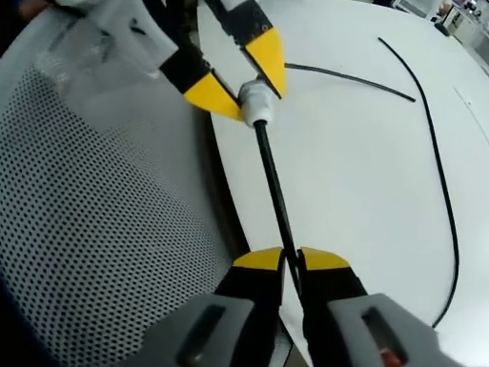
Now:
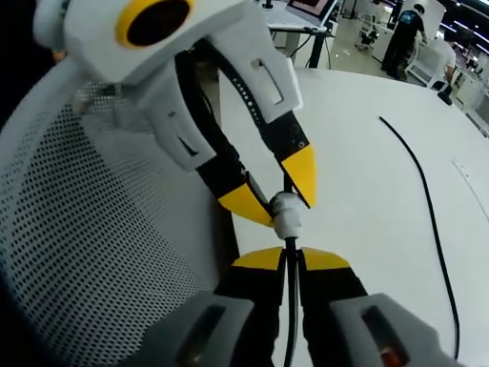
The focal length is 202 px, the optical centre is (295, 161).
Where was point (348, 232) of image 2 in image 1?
[348, 148]
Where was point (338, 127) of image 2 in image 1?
[329, 45]
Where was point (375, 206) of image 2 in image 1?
[375, 122]
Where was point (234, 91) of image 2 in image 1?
[214, 24]
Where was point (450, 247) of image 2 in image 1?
[458, 173]
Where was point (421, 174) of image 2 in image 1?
[422, 93]
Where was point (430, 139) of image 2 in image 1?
[429, 63]
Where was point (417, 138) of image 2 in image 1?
[415, 61]
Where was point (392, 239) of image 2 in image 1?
[397, 158]
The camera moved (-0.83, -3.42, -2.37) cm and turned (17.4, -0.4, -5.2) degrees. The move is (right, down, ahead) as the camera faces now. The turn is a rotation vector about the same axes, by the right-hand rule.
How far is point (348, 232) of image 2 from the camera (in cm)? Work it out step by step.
Match in image 1: (348, 148)
Lens distortion: too large to triangulate
Depth ≈ 26.3 cm
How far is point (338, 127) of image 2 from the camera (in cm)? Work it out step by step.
Match in image 1: (329, 45)
Lens distortion: too large to triangulate
Depth ≈ 42.1 cm
